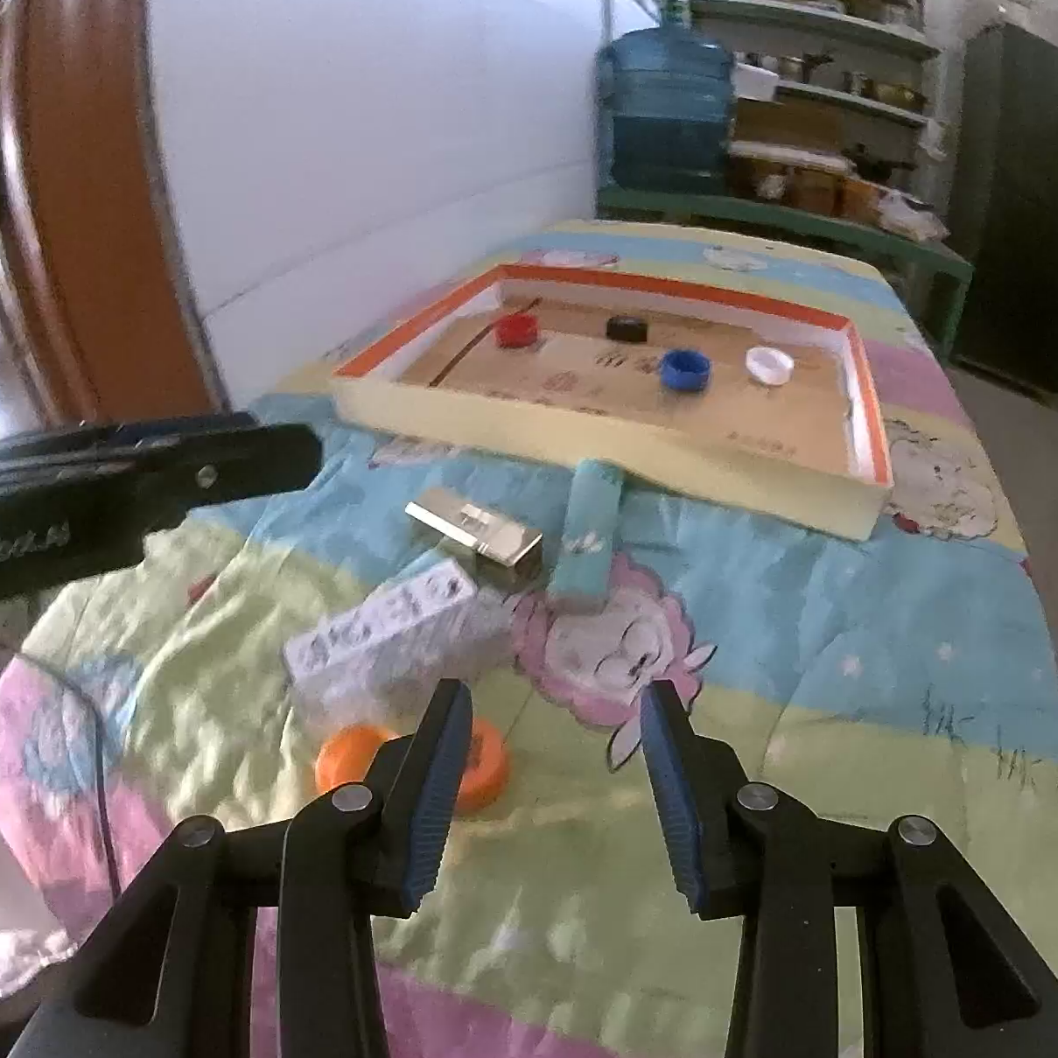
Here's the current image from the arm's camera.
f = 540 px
Drawing a vertical divider line midway between the red cap at pixel (518, 332) and the white cap at pixel (769, 364), which side of it is the white cap at pixel (769, 364) on, right or left?
[A] right
[B] left
Answer: [A] right
Reading the photo row by row from the bottom, which of the black cap at pixel (627, 329) or the orange cap at pixel (487, 769) would you reach first?
[A] the black cap
[B] the orange cap
Answer: [B] the orange cap
If you ran a tape measure from the lens to each object, which of the white cap at pixel (769, 364) or the orange cap at pixel (487, 769) would give the larger reading?
[A] the white cap
[B] the orange cap
Answer: [A] the white cap
